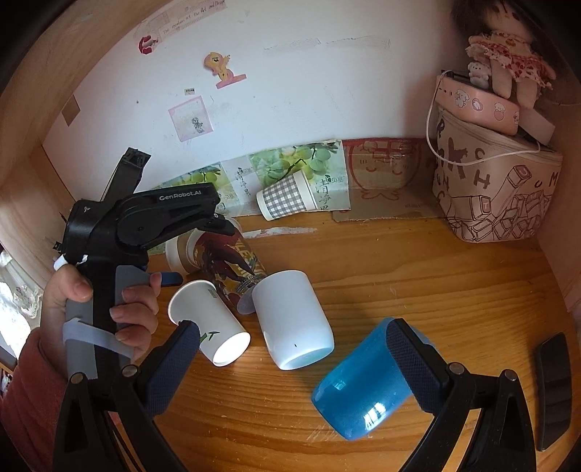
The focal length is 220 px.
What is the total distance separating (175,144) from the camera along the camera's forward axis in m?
0.335

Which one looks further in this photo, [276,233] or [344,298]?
[276,233]

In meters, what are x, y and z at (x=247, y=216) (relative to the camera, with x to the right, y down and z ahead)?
(-0.087, -0.074, 0.408)

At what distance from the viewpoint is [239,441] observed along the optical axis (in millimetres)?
171

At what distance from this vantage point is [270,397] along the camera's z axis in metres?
0.201

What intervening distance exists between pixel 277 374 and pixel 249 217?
0.920 ft

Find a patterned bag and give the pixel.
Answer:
[498, 192]

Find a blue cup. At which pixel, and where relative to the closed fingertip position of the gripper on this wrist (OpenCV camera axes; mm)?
(363, 381), offset (52, 59, 18)

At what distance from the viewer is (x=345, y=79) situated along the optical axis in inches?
9.31

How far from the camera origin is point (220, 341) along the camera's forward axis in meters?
0.204

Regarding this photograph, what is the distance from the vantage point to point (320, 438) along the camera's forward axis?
16.2 cm

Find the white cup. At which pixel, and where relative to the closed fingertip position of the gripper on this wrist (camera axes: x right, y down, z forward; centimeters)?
[294, 320], offset (-0.1, 2.0, 6.7)

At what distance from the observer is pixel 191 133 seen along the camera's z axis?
318 millimetres

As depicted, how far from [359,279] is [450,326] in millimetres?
128

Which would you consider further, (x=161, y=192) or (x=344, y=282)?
(x=344, y=282)

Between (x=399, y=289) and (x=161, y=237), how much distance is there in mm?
256

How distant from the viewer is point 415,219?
308 mm

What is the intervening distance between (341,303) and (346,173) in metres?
0.224

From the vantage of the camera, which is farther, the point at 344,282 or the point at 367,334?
the point at 344,282

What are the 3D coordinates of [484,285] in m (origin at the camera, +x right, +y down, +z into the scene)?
(0.246, 0.037, 0.210)
